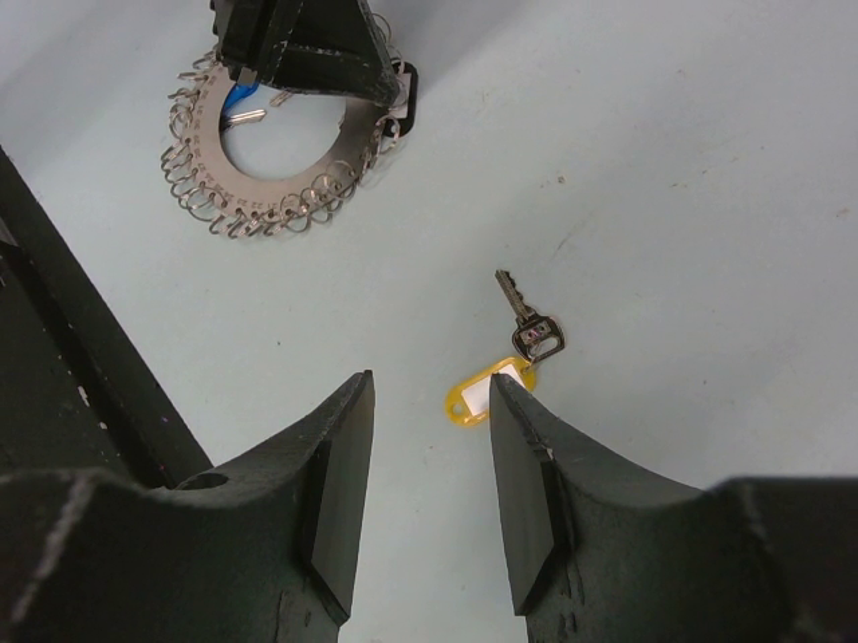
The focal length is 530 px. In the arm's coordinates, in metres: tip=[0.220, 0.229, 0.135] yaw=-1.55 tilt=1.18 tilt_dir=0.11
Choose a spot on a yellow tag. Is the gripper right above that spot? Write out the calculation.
Yellow tag: at (465, 405)
Where the gripper would land: (488, 424)
Error right in the picture ~ -0.011 m
Error up in the picture ~ 0.009 m
Picture right, in the arm's axes = (cos(yaw), sin(yaw)) = (cos(-1.55), sin(-1.55)) = (0.021, -1.000)
Picture up, in the arm's axes = (-sin(yaw), cos(yaw)) = (1.000, 0.021)
Move = error right * picture right + error up * picture up = -0.011 * (0.021, -1.000) + 0.009 * (1.000, 0.021) = (0.009, 0.011) m
Target = tip + move = (0.220, 0.229) + (0.009, 0.011) = (0.229, 0.240) m
Length of the move = sqrt(0.009**2 + 0.011**2) = 0.014 m
Lined up (within 0.02 m)? 0.014 < 0.02, so yes
